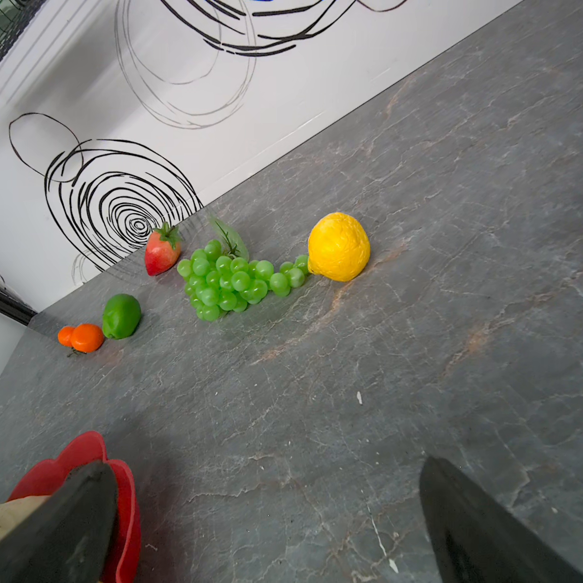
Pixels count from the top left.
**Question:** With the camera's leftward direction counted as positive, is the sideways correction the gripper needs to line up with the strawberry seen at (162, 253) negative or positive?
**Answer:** positive

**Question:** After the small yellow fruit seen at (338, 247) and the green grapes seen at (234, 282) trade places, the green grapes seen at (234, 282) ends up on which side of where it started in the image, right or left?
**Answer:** right

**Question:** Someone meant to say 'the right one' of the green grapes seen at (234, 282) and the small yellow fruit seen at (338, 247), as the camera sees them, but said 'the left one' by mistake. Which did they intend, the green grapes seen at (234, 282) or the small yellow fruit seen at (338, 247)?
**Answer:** the small yellow fruit

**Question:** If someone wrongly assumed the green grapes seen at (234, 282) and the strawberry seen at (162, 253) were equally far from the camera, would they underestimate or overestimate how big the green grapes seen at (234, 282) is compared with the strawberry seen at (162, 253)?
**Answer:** overestimate

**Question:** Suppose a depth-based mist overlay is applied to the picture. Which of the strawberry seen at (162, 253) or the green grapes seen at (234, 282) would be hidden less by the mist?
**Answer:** the green grapes

